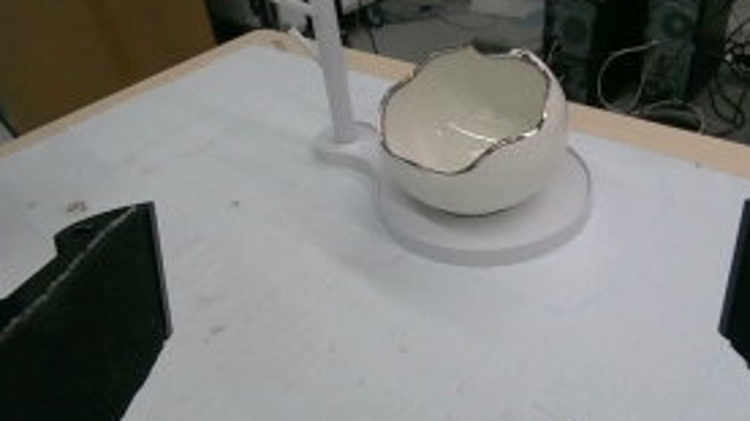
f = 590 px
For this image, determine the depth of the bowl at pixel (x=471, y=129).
45.9 centimetres
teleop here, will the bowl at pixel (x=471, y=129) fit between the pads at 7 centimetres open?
no
